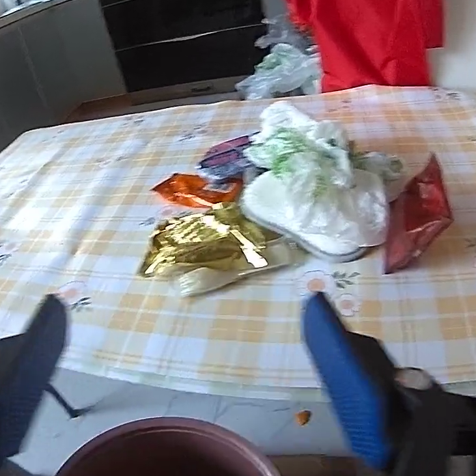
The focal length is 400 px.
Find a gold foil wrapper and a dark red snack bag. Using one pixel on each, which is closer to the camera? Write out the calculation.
Gold foil wrapper: at (216, 238), depth ≈ 40.7 cm
Dark red snack bag: at (419, 214), depth ≈ 33.2 cm
Depths: 33.2 < 40.7
Closer to the camera: dark red snack bag
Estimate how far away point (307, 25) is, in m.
0.67
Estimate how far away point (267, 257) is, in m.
0.39
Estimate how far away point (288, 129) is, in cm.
44.9
